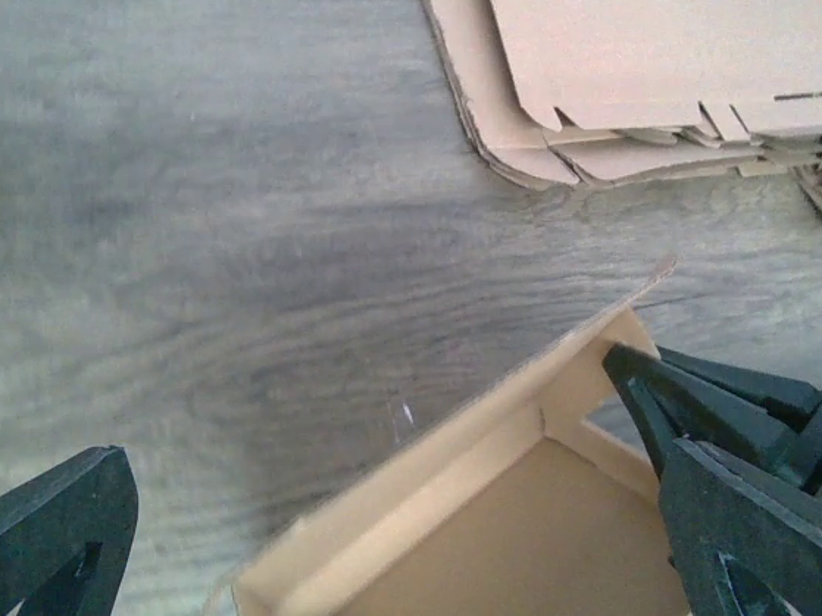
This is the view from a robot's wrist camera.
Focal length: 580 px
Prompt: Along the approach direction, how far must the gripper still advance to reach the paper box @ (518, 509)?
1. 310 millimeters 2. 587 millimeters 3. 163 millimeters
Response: 3. 163 millimeters

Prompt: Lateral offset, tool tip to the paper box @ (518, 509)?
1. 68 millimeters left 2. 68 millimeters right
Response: 2. 68 millimeters right

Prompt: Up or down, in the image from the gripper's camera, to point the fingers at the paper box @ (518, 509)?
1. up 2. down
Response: 2. down

